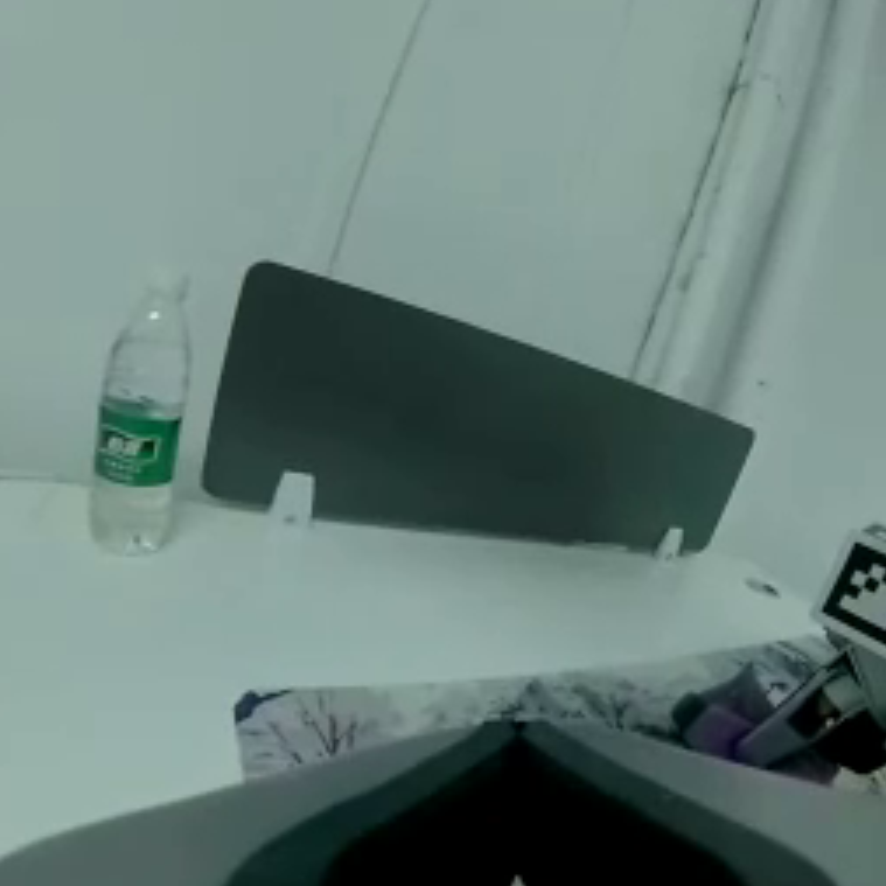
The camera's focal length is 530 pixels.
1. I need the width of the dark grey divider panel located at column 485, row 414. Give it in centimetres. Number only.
24.2
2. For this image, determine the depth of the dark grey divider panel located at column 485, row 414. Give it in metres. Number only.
0.599
